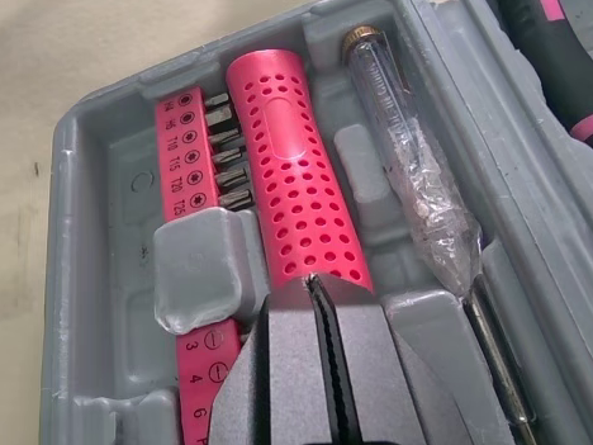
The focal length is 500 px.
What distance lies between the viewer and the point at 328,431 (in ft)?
0.20

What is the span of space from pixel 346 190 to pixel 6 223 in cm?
12.8

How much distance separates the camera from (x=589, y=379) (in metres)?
0.09

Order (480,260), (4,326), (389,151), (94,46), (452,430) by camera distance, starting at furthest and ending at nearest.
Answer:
(94,46)
(4,326)
(389,151)
(480,260)
(452,430)

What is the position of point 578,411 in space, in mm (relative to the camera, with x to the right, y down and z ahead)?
(50, 34, 90)

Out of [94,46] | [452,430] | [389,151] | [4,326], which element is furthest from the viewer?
[94,46]

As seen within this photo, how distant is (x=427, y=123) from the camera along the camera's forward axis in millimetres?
131

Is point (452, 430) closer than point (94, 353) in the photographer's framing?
Yes

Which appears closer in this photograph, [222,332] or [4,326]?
[222,332]

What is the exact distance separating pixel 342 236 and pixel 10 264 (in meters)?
0.12

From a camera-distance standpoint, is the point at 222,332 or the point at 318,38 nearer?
the point at 222,332

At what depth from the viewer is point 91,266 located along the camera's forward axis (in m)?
0.14

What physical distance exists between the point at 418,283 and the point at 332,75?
0.07 m

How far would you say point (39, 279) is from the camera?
161 millimetres

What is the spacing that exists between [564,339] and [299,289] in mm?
50

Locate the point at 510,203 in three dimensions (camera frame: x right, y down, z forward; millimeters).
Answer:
(45, -4, 109)

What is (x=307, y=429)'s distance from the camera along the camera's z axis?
6.0 cm

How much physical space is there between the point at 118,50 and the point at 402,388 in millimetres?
190

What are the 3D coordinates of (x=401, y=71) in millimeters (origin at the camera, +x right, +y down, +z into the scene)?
(29, -42, 141)

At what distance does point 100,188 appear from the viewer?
0.511 ft

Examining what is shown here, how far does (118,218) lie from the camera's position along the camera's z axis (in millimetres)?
153

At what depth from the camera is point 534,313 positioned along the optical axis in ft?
0.33

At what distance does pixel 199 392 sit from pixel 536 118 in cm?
9.8
